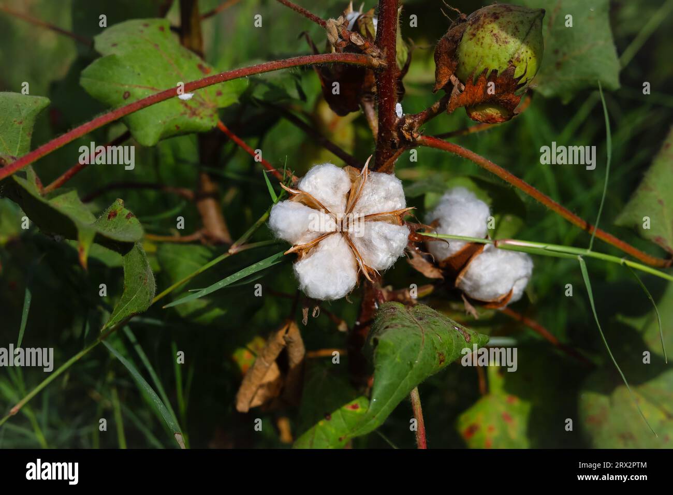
Q: narrower than 10 cm, the green seed pod near (501, 42)?
[A] Yes
[B] No
A: [A] Yes
Q: Tell me how wide the leaf with brown spots near (151, 74) is.
[A] 14 cm
[B] 8 cm
A: [B] 8 cm
Q: How wide is the dried boll husk near (342, 227), for grasping purposes?
[A] 6 cm
[B] 47 cm
[C] 24 cm
[D] 13 cm
A: [A] 6 cm
Q: the leaf with brown spots near (151, 74) or the dried boll husk near (342, 227) nearer to camera
[A] the dried boll husk
[B] the leaf with brown spots
A: [A] the dried boll husk
Q: Estimate the distance between the camera and the green seed pod near (501, 42).
[A] 44 cm
[B] 92 cm
A: [A] 44 cm
